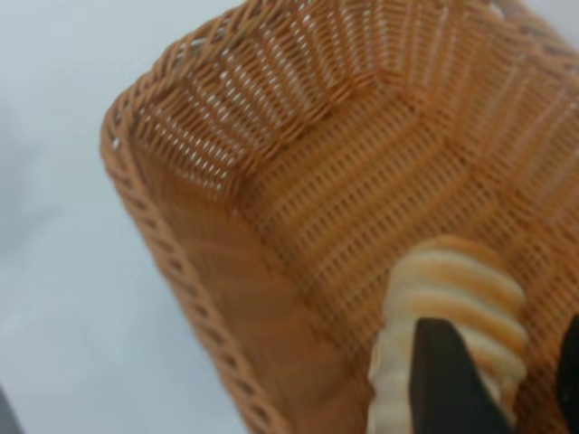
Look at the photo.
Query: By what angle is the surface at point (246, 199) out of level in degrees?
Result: 4°
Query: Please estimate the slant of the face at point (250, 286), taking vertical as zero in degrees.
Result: 20°
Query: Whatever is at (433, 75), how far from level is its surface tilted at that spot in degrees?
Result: 73°
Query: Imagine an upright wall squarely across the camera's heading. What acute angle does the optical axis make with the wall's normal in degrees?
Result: 66°
